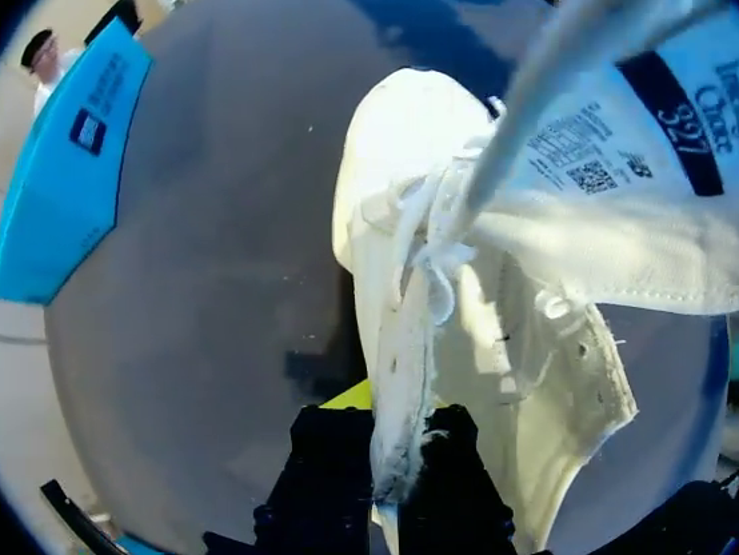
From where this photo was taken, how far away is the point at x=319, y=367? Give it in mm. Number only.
171
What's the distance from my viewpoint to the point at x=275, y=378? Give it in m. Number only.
0.173
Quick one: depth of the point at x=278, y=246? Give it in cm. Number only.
18.5
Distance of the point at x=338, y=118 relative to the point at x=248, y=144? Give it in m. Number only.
0.078
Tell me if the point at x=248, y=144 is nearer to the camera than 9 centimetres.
No
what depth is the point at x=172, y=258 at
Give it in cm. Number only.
19.6
